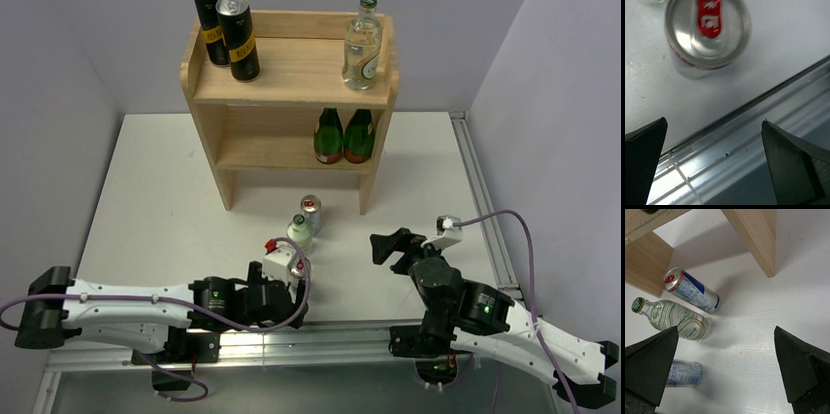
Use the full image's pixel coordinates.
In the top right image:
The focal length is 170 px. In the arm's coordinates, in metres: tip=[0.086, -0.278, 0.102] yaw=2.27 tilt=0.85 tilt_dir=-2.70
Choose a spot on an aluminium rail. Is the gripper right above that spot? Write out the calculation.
Aluminium rail: pixel (755, 141)
Spot straight below the gripper: (697, 111)
Offset right in the image ≈ 0.090 m
Offset up in the image ≈ -0.048 m
Image right, in the arm's axes = (cos(yaw), sin(yaw)) = (cos(2.27), sin(2.27)) = (-0.644, 0.765)
Image up, in the arm's axes = (-sin(yaw), cos(yaw)) = (-0.765, -0.644)
Move = offset right × image right + offset up × image up = 0.090 × (-0.644, 0.765) + (-0.048) × (-0.765, -0.644) = (-0.021, 0.100) m
Target = tip + move = (0.086, -0.278) + (-0.021, 0.100) = (0.065, -0.178) m
Distance to move = √((-0.021)² + 0.100²) = 0.102 m
Lined up (within 0.02 m)? 0.102 ≥ 0.02, so no
